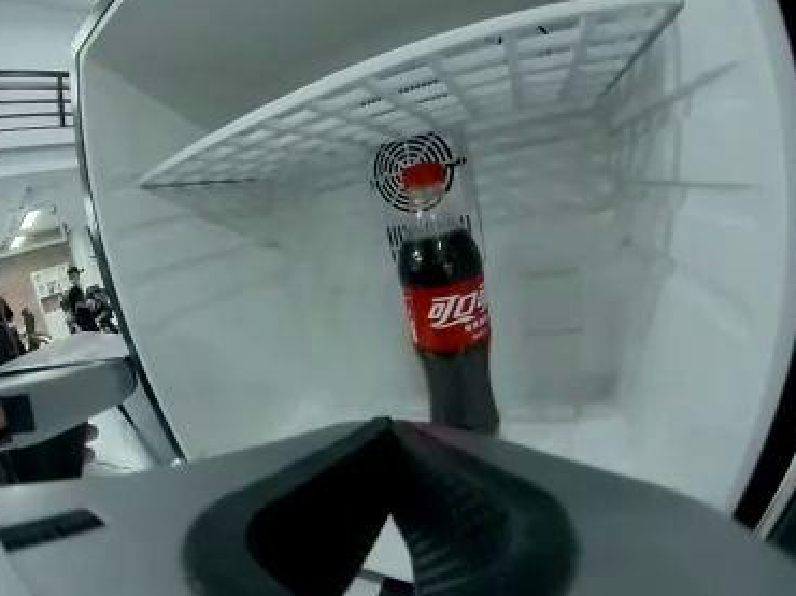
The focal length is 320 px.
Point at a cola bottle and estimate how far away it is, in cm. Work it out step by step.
Position in the image: (437, 261)
Endpoints: (407, 305), (484, 294)
Size in pixels = √((484 - 407)² + (305 - 294)²) = 78 px
True size ≈ 5.4 cm
Depth = focal length × true size / size in pixels = 320 × 5.4 / 78 = 22.2 cm
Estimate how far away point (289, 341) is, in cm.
37.1
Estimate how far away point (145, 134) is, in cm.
22.7
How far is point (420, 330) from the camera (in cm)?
22.9
